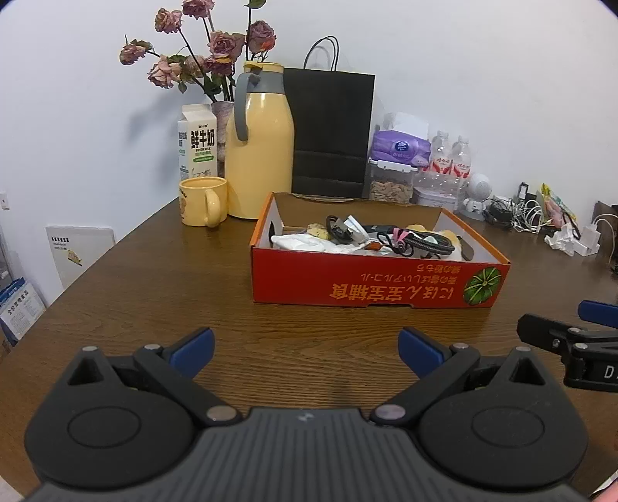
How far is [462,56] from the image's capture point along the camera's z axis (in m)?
0.577

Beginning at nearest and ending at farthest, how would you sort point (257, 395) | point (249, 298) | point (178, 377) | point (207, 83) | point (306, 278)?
point (178, 377) → point (257, 395) → point (306, 278) → point (249, 298) → point (207, 83)

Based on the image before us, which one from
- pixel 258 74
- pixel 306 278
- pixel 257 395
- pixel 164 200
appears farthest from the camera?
pixel 164 200

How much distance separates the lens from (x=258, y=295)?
321 millimetres

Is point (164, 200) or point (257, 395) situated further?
point (164, 200)

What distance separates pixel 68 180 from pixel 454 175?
4.261 ft

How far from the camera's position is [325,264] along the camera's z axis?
0.981 ft

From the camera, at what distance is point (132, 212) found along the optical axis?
0.829 m

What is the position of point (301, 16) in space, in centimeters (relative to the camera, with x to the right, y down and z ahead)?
(-1.5, -63.7, 56.0)

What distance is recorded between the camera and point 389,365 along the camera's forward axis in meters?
0.254

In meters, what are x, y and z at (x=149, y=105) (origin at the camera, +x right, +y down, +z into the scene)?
(-0.467, -0.453, 0.674)

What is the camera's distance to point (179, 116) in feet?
2.282

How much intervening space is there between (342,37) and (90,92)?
0.811 meters

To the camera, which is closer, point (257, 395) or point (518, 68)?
point (257, 395)

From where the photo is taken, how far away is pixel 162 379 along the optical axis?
0.234 feet

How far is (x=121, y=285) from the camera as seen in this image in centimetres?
33.2

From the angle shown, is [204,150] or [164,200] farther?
[164,200]

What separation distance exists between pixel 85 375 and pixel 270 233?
1.103 feet

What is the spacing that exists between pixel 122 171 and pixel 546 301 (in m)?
1.139

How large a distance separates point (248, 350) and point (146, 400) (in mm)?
212

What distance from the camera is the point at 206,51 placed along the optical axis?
606mm

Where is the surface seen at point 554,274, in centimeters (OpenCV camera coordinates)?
(53.6, 3.6, 45.2)

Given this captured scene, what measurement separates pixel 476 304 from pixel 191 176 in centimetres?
60.0
